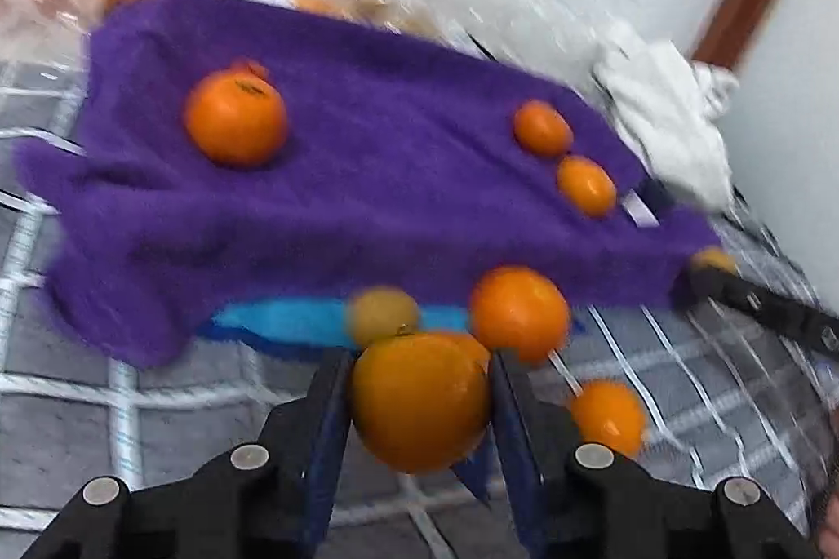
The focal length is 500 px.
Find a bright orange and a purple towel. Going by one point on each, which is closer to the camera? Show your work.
Bright orange: pixel (516, 307), depth ≈ 18.3 cm
Purple towel: pixel (402, 178), depth ≈ 25.5 cm
Comparison: 18.3 < 25.5
Closer: bright orange
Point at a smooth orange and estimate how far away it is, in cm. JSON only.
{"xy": [606, 410], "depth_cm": 16.4}
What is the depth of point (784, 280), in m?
0.404
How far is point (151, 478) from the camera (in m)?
0.106
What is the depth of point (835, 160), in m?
0.491
